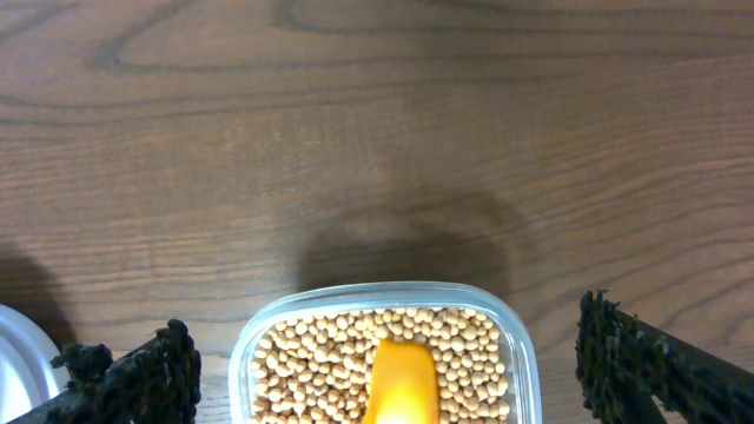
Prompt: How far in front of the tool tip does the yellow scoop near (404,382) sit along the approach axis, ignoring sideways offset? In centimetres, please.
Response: about 6.7 cm

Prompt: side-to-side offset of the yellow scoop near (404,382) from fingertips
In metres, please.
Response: right by 0.015 m

